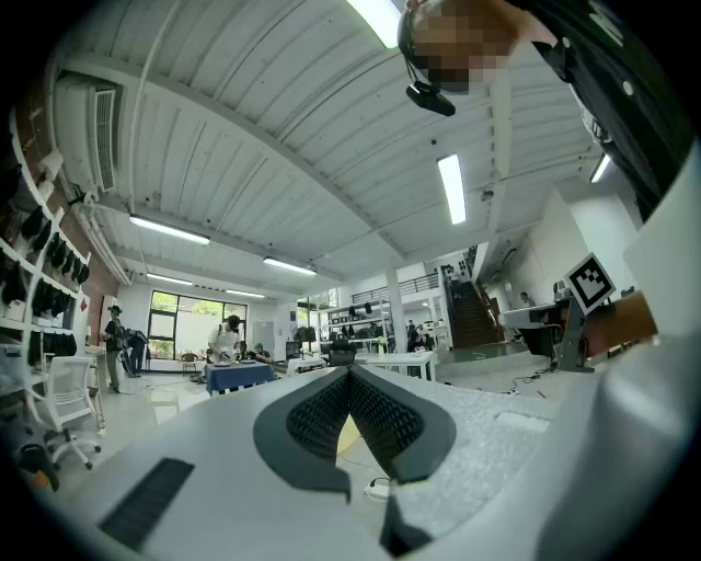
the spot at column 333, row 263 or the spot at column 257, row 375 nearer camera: spot at column 257, row 375
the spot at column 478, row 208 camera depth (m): 2.44
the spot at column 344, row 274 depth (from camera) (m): 5.01
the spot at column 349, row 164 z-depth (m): 1.67
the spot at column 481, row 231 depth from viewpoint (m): 3.05
